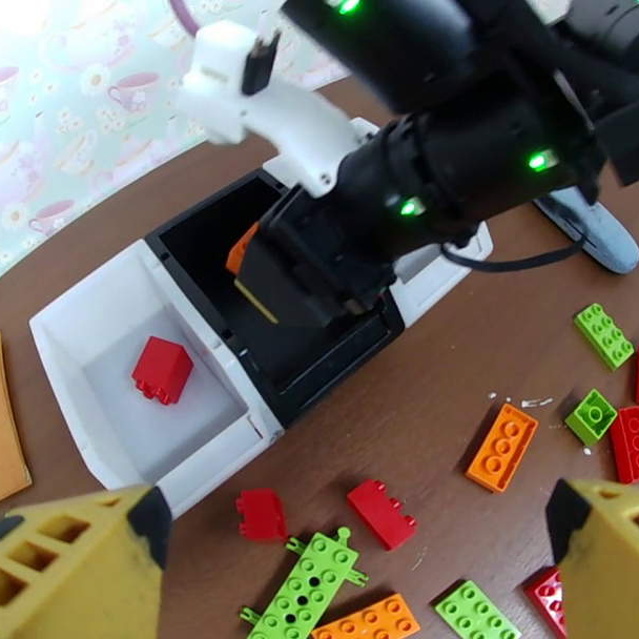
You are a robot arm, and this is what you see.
The white bin at x=91, y=346 is at a depth of 33 cm.
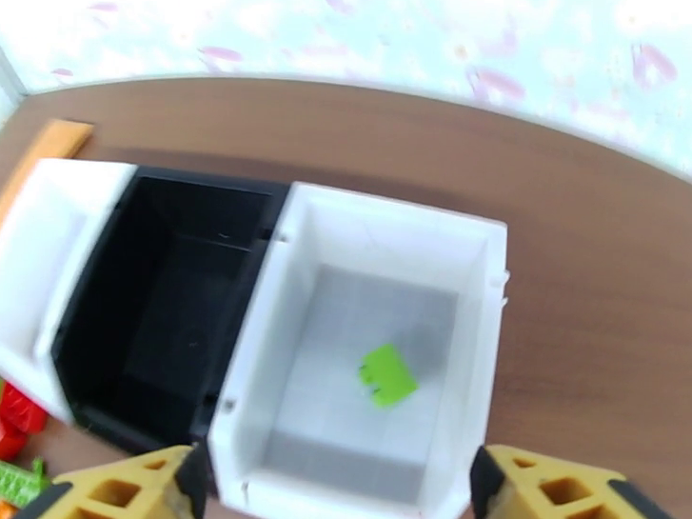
The lime brick at x=387, y=373 is at a depth of 21 cm.
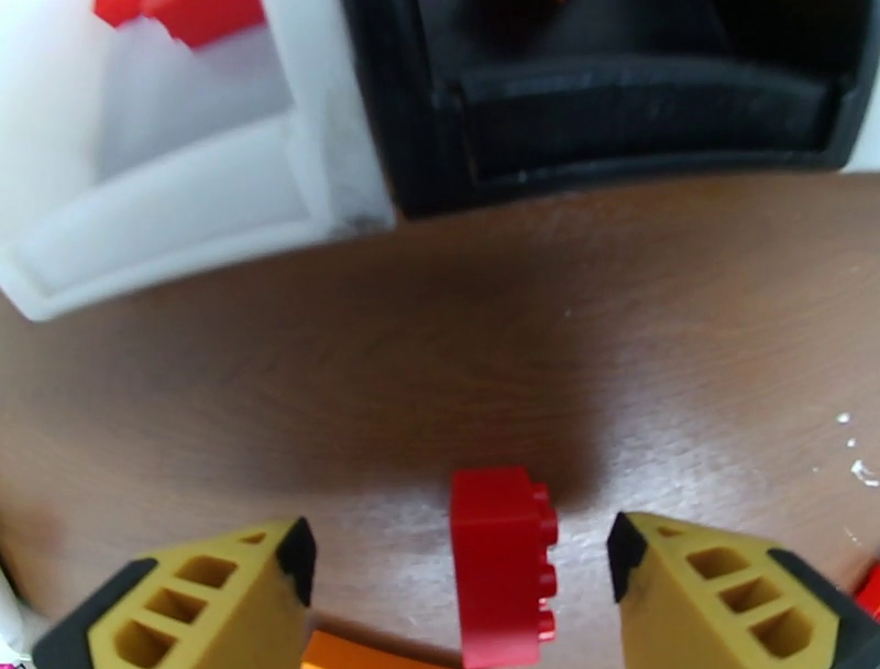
The red lego at x=504, y=568 is at a depth of 9 cm.
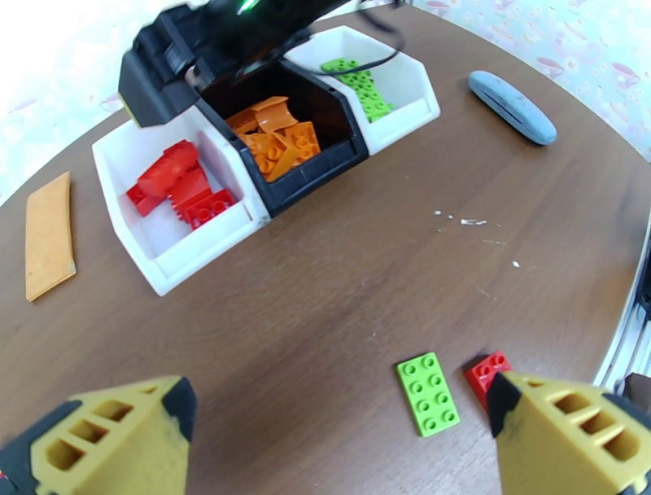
The green lego at x=427, y=393 is at a depth of 23 cm.
